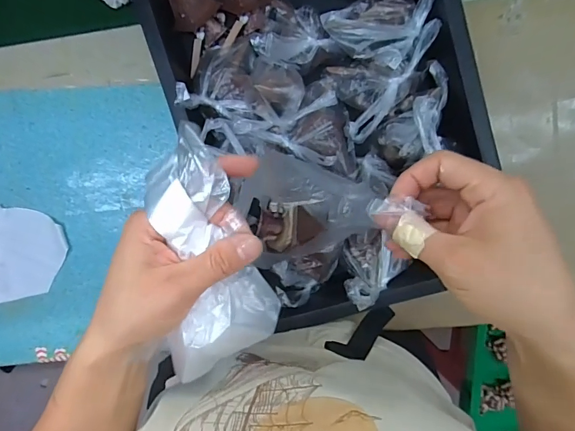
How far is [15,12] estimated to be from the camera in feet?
1.844

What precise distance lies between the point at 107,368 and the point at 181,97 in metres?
0.254

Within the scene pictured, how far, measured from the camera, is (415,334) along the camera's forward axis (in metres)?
0.533

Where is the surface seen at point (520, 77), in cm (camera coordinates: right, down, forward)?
(28.2, -16.8, 49.7)

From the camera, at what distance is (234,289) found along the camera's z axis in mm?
254

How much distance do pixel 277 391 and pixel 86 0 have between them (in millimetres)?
631

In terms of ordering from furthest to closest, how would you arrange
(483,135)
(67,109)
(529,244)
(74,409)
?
(67,109) → (483,135) → (74,409) → (529,244)

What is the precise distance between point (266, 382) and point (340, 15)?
37.5cm

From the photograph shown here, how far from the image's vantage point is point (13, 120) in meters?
0.517

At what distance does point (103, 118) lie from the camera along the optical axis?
51.3cm

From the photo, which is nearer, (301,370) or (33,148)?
(301,370)

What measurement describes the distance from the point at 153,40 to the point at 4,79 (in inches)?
10.11

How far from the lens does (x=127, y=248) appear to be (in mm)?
232

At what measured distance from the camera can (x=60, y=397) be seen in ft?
0.831

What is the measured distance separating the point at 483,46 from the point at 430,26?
0.112 metres

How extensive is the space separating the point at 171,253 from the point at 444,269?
6.27 inches

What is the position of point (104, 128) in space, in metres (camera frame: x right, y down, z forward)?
(-0.246, -0.117, 0.516)

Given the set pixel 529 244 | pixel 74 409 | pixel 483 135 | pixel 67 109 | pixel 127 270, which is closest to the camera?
pixel 529 244

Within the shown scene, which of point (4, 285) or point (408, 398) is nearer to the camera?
point (408, 398)

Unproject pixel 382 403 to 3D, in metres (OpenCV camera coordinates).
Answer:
(0.057, 0.113, 0.241)

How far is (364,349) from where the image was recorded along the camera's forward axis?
1.401 feet

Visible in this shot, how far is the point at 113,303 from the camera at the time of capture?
23.1 centimetres
